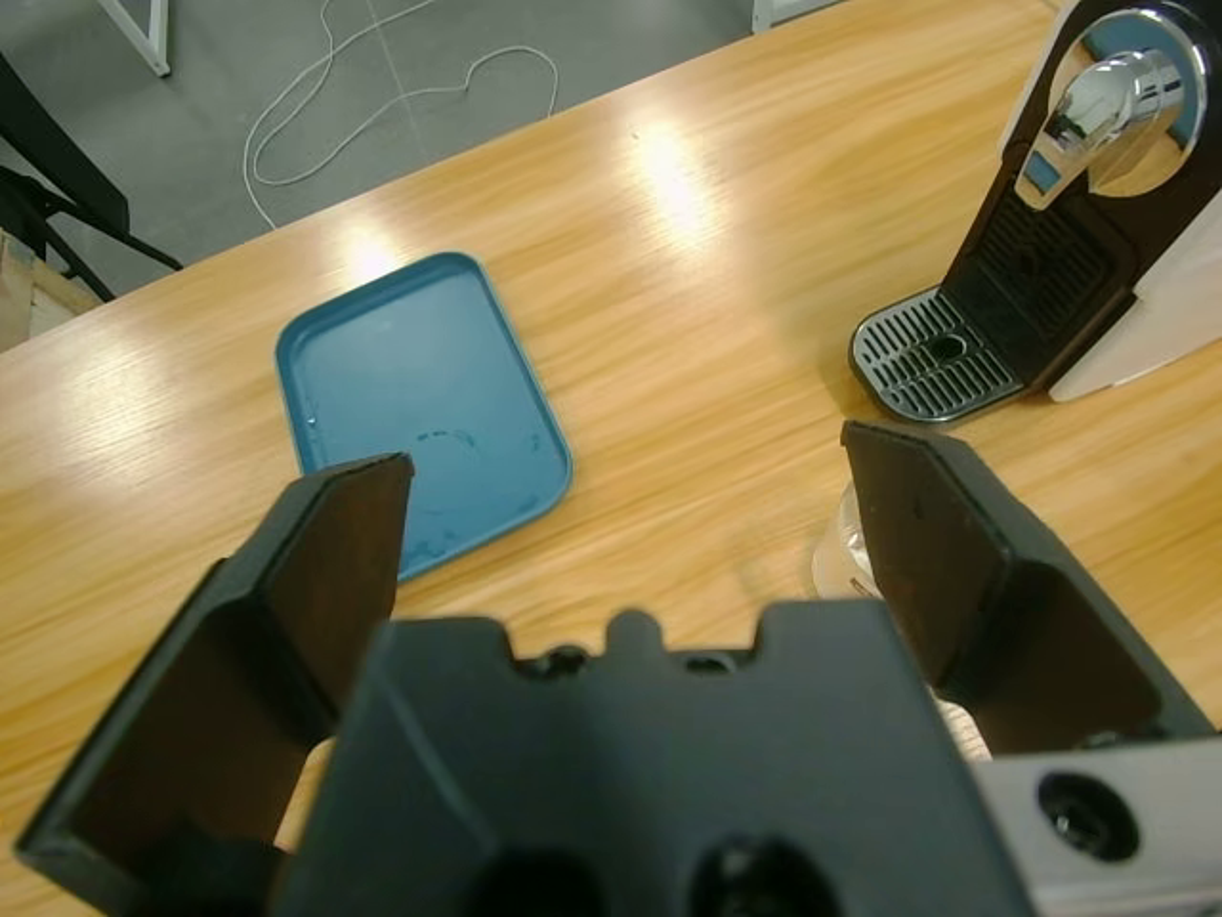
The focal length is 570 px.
Question: I need the width of the spout.
1) 2.0 cm 2) 11.1 cm 3) 3.5 cm 4) 6.3 cm
Answer: 3

Question: What's the camera's distance to the spout?
1) 40.5 cm 2) 19.8 cm
Answer: 2

